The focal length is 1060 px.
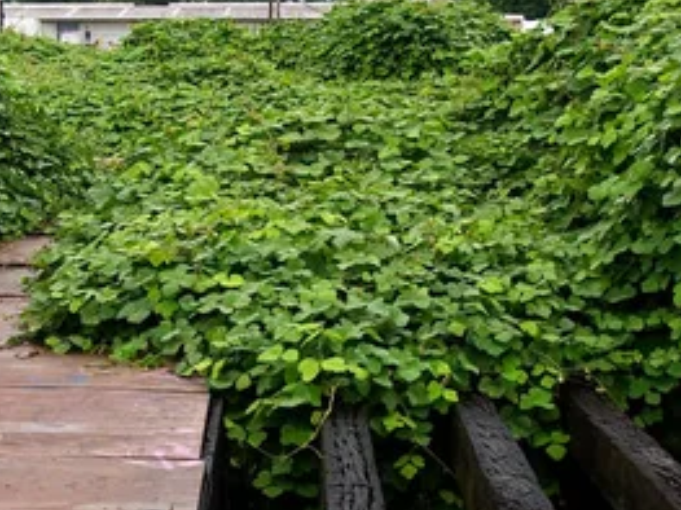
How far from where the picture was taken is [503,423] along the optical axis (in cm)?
367

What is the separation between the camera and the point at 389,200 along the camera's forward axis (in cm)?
617

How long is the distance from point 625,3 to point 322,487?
223 inches

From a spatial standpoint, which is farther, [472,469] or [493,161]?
[493,161]

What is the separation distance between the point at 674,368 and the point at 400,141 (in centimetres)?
427

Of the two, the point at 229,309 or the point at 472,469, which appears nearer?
the point at 472,469

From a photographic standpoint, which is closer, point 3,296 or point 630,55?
point 3,296

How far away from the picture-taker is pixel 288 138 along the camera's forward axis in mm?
7808

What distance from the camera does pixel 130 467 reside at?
3103 mm

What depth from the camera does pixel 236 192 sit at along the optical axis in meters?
6.38

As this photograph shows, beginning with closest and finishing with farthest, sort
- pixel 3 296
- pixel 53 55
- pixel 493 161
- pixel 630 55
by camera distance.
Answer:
pixel 3 296 < pixel 630 55 < pixel 493 161 < pixel 53 55

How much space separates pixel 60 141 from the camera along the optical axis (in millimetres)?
8428

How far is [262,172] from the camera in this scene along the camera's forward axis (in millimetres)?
6990

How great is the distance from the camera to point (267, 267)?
4575mm

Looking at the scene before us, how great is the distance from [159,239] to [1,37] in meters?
13.7

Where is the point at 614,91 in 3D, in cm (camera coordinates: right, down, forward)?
(141, -84, 558)

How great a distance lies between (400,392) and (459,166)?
384cm

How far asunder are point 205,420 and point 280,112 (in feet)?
18.5

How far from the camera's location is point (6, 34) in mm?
17938

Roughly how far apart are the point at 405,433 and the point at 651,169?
57.6 inches

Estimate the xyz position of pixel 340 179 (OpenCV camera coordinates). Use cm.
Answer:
(0, -47, 664)

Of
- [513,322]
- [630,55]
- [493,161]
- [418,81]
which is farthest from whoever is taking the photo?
[418,81]

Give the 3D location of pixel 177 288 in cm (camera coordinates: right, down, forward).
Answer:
(-69, 14, 441)
